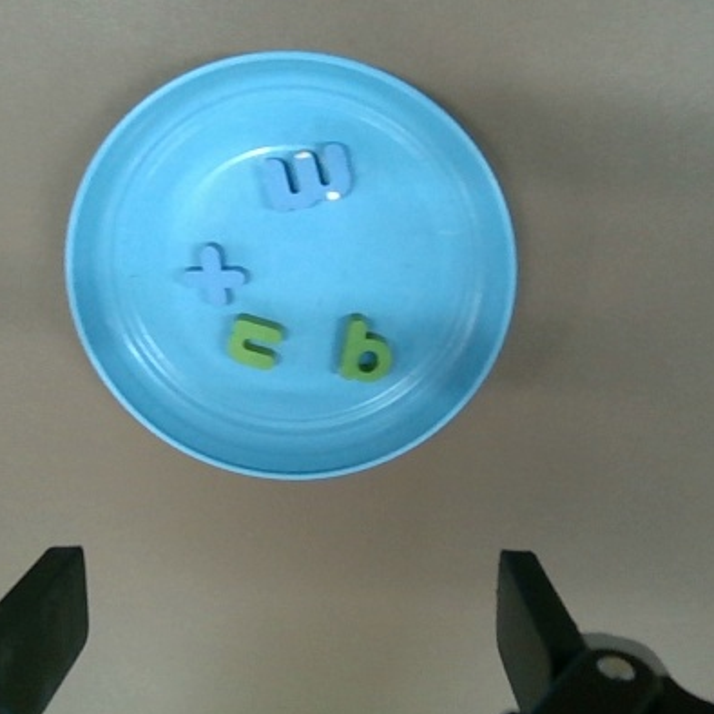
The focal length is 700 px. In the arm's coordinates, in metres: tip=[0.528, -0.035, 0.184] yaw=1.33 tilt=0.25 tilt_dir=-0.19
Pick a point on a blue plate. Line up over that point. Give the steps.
Blue plate: at (290, 245)
Spot straight below the gripper: (308, 322)
Offset right in the image: about -0.007 m
Offset up in the image: about 0.040 m
Image right, in the arm's axes = (cos(yaw), sin(yaw)) = (cos(1.33), sin(1.33)) = (0.238, 0.971)
Image up, in the arm's axes = (-sin(yaw), cos(yaw)) = (-0.971, 0.238)
Move = offset right * image right + offset up * image up = -0.007 * (0.238, 0.971) + 0.040 * (-0.971, 0.238) = (-0.041, 0.003) m
New position = tip + move = (0.528, -0.035) + (-0.041, 0.003) = (0.487, -0.032) m
Length of the move = sqrt((-0.041)^2 + 0.003^2) = 0.041 m
Lined up before the move (within 0.02 m)? 0.041 >= 0.02, so no
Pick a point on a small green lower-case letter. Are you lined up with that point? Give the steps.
Small green lower-case letter: at (254, 334)
Spot straight below the gripper: (308, 322)
Offset right in the image: about -0.025 m
Offset up in the image: about -0.003 m
Image right, in the arm's axes = (cos(yaw), sin(yaw)) = (cos(1.33), sin(1.33)) = (0.238, 0.971)
Image up, in the arm's axes = (-sin(yaw), cos(yaw)) = (-0.971, 0.238)
Move = offset right * image right + offset up * image up = -0.025 * (0.238, 0.971) + (-0.003) * (-0.971, 0.238) = (-0.003, -0.025) m
New position = tip + move = (0.528, -0.035) + (-0.003, -0.025) = (0.525, -0.060) m
Length of the move = sqrt((-0.003)^2 + (-0.025)^2) = 0.025 m
Lined up (within 0.02 m)? 0.025 >= 0.02, so no
